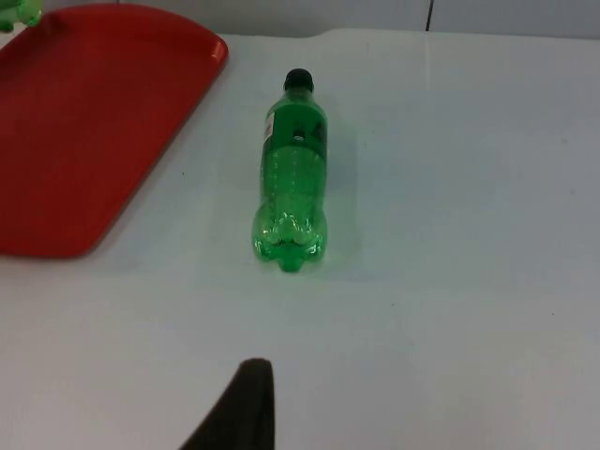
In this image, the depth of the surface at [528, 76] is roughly 66 centimeters.
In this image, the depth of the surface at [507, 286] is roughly 47 centimeters.
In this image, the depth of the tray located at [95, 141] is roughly 59 centimeters.
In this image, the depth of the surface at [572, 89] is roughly 64 centimeters.
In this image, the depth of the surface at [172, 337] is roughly 44 centimeters.
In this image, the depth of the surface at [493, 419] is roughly 40 centimeters.
